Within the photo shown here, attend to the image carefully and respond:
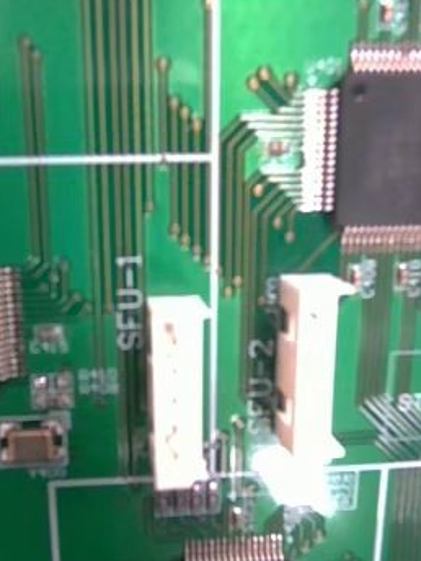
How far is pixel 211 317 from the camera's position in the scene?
4.7cm

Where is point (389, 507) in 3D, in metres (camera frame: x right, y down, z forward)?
(0.014, 0.018, 0.052)

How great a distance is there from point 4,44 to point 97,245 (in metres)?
0.01

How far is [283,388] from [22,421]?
0.063 feet

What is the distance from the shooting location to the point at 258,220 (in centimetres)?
4.6

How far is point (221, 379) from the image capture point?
48mm

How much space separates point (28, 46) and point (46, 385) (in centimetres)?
2.3

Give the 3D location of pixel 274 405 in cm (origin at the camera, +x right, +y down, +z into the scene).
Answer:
(0.5, 1.0, 4.9)

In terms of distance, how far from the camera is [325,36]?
45 millimetres

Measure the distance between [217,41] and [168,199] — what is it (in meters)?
0.01

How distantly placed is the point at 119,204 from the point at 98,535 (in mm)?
26

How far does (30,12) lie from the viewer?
41 millimetres

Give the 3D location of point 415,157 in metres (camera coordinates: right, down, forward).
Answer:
(0.014, -0.008, 0.046)

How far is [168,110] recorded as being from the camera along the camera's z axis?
4.4cm

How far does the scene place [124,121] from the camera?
0.142 feet

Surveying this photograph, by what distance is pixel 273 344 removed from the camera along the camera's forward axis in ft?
0.16

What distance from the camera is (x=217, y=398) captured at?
0.05 m
